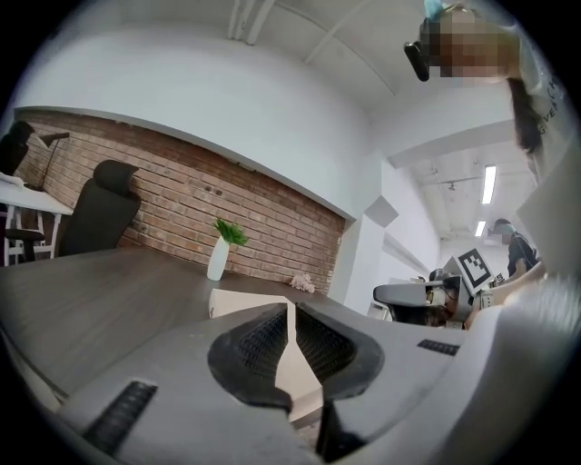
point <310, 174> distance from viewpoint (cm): 94.4
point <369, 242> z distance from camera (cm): 116.6
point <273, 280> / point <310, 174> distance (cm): 80.2
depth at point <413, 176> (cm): 199.7
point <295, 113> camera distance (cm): 89.5
